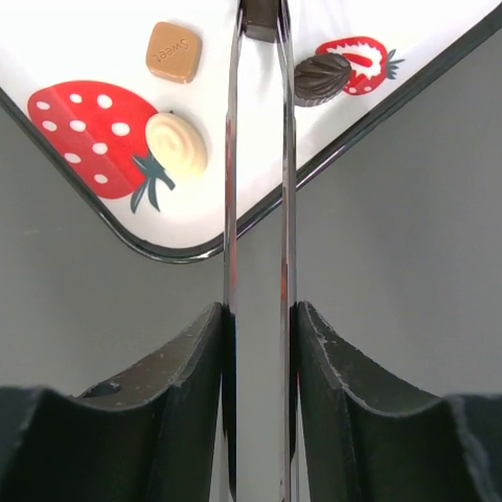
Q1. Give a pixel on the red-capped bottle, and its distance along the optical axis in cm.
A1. This image doesn't seem to have a red-capped bottle in it.

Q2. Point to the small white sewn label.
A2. I don't see the small white sewn label anywhere in the frame.

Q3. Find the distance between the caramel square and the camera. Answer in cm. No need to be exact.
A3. 21 cm.

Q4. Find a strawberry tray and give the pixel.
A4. (62, 42)

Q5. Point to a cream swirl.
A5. (178, 143)

